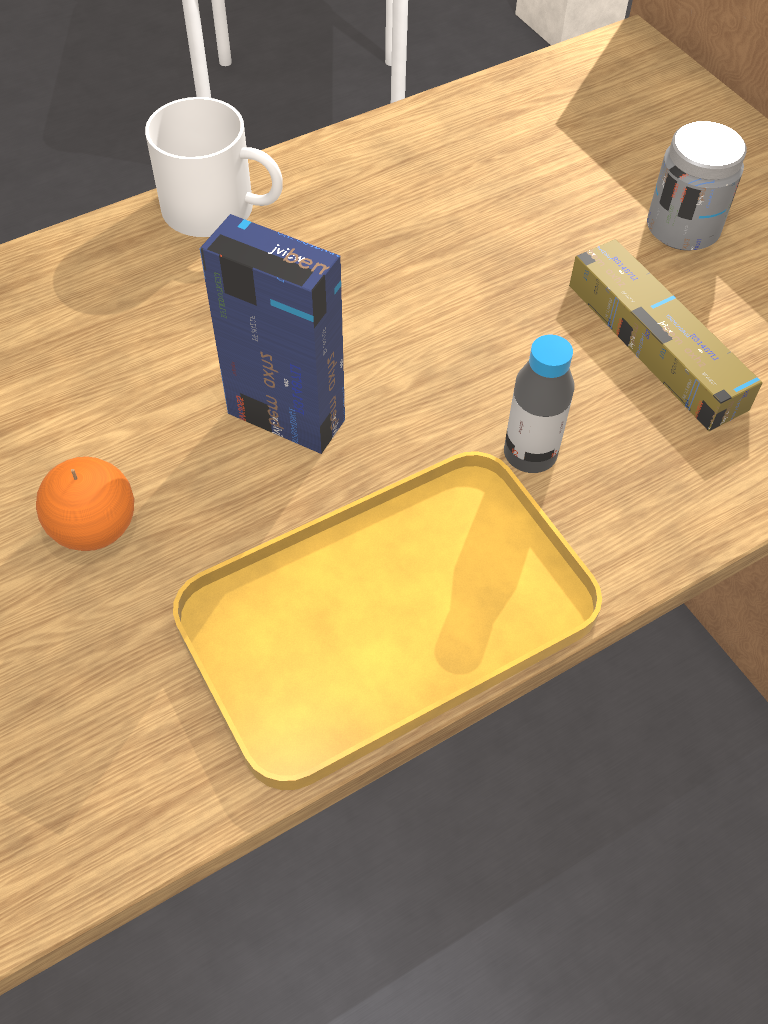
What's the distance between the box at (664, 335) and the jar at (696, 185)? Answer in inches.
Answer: approx 5.9 inches
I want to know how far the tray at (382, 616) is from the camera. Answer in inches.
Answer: Roughly 30.8 inches.
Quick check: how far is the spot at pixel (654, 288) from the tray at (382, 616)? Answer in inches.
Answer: Around 15.1 inches.
